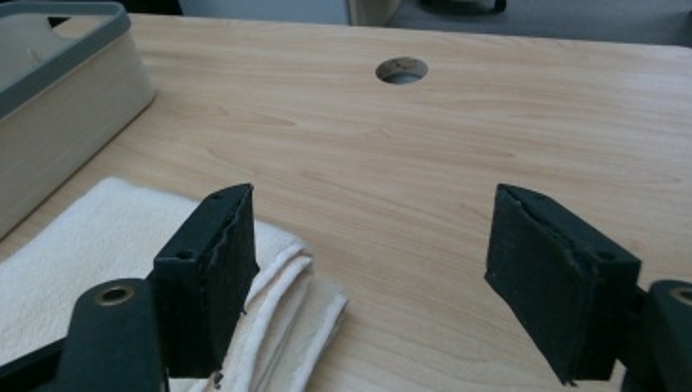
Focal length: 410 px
The distance between the camera and the towel at pixel (59,260) comes out to 197 mm.
The distance between the camera and the spot at (448,281) comes out to 229 mm.
The distance between the camera and the spot at (393,180) comes out to 287 mm.
The distance between the camera and the spot at (213,93) comes out to 402 mm.
The distance between the camera and the spot at (65,89) comes out to 309 mm.
The distance between the camera and the spot at (617,345) comes out to 70 mm.
The straight-line distance between the towel at pixel (59,260) and the spot at (213,93) is 245 mm.
The scene depth at the spot at (277,372) is 181 mm.
